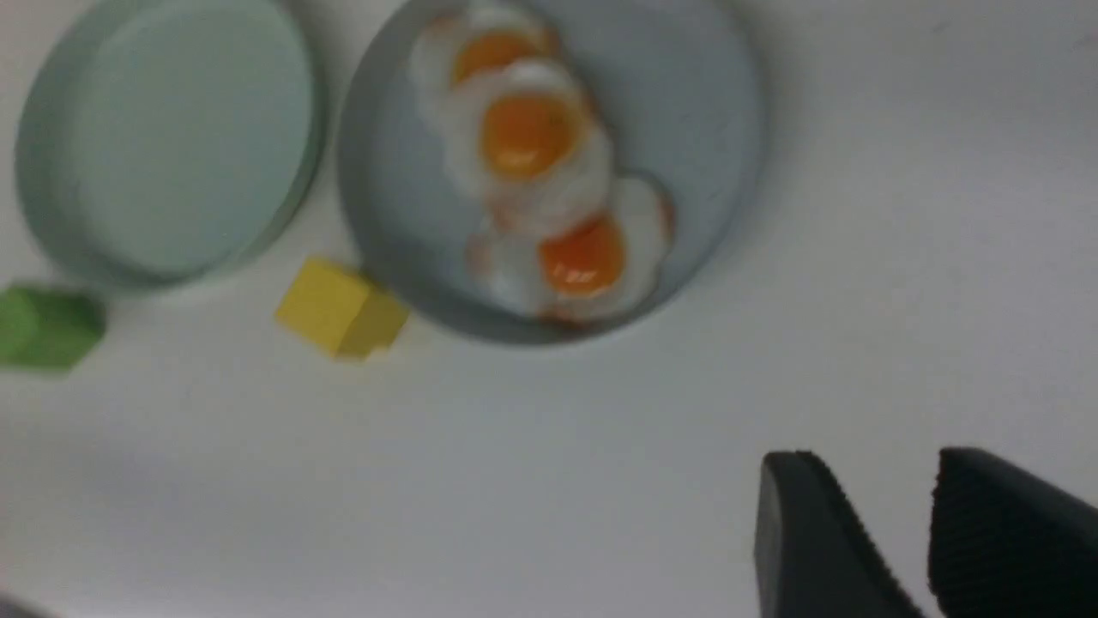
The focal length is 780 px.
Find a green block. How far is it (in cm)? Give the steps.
Pixel: (47, 326)
Edge pixels: (53, 287), (53, 371)
Size in the image = 371 - 287 = 84 px
Physical size ≈ 4.2 cm
Distance = focal length * physical size / size in the image = 780 * 4.2 / 84 = 39.0 cm
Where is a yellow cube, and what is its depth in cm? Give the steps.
Pixel: (340, 306)
Edge pixels: (294, 281), (391, 344)
Size in the image = sqrt((391 - 294)^2 + (344 - 281)^2) = 116 px
Physical size ≈ 4.9 cm
Distance = focal length * physical size / size in the image = 780 * 4.9 / 116 = 32.9 cm
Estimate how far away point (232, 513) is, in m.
0.368
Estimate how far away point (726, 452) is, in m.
0.299
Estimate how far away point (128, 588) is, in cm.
38.1
